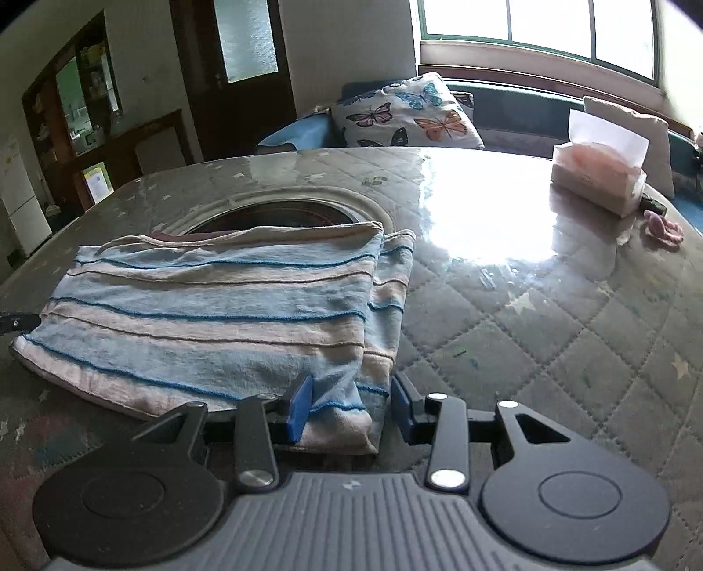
Question: Depth check: is the garment at (x=219, y=307) in front of the tissue box at (x=597, y=179) from the camera's point of view? Yes or no?
Answer: Yes.

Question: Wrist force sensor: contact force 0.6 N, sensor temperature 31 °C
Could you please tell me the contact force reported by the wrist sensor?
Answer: 0.6 N

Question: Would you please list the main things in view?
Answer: Striped cloth, table, tissues, cushions, sofa, window, door, gripper

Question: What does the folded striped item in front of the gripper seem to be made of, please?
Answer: Soft fabric

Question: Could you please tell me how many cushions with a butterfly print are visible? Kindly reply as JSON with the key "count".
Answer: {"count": 1}

